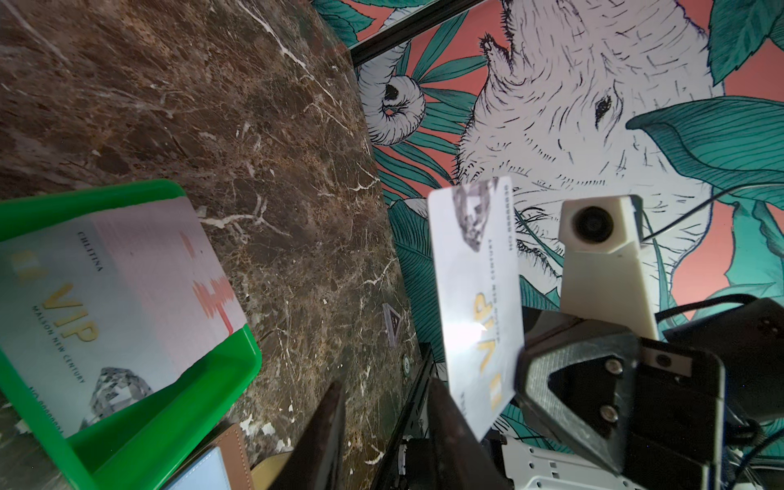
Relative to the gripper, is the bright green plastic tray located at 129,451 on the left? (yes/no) yes
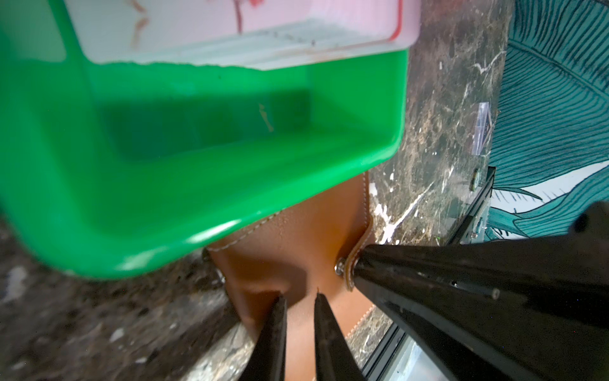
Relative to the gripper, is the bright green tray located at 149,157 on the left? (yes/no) yes
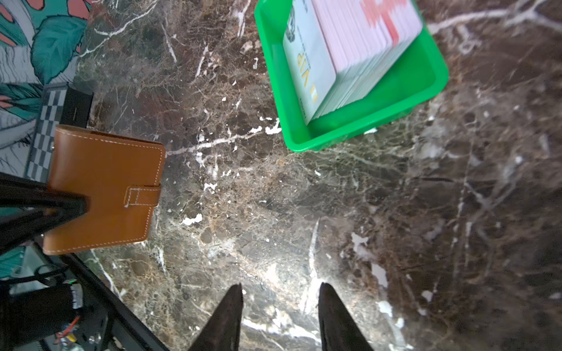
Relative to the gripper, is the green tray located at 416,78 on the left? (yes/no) no
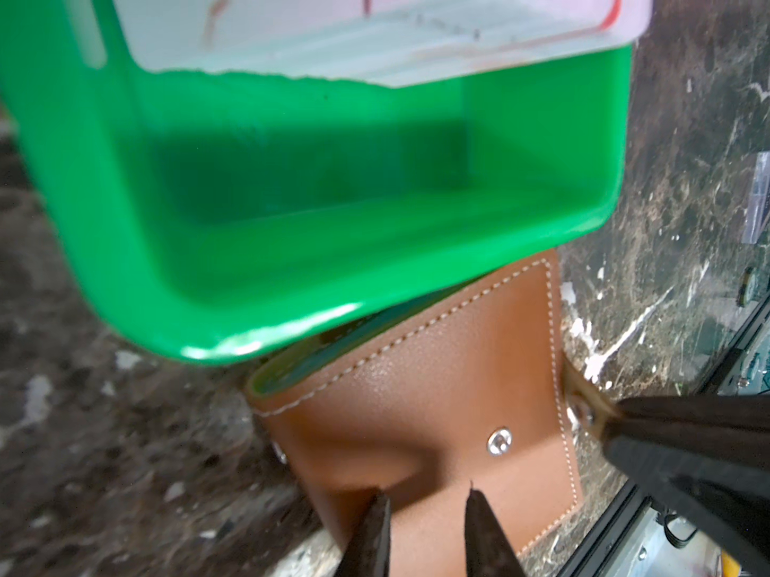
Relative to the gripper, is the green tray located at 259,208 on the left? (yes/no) yes
